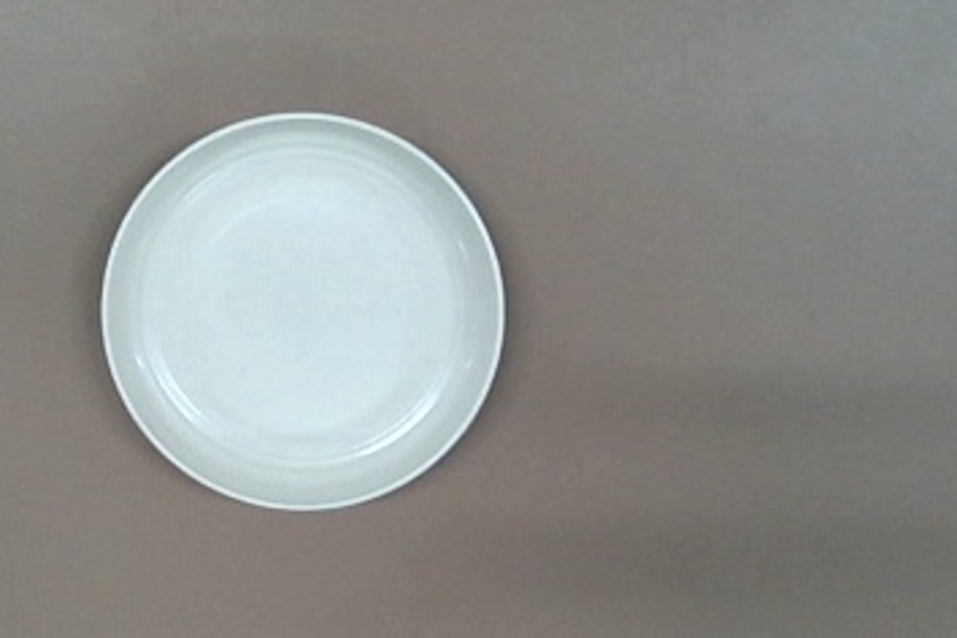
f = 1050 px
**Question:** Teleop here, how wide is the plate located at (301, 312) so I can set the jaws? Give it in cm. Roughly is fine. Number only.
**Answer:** 20

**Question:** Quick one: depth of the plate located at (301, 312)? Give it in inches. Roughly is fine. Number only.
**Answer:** 21

